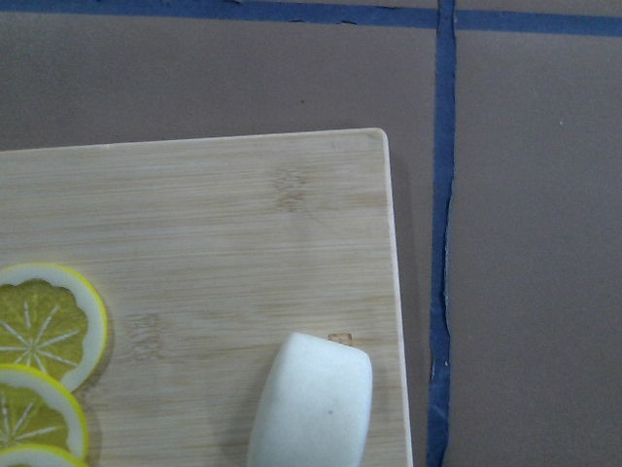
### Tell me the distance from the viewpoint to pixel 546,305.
It's roughly 8.0 inches from the lens.

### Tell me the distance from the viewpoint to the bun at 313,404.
It's roughly 5.9 inches from the lens.

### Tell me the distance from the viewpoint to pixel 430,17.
It's roughly 8.4 inches from the lens.

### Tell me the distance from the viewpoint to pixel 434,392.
It's roughly 7.8 inches from the lens.

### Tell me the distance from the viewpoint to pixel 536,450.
It's roughly 7.8 inches from the lens.

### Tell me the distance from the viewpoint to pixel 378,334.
It's roughly 7.4 inches from the lens.

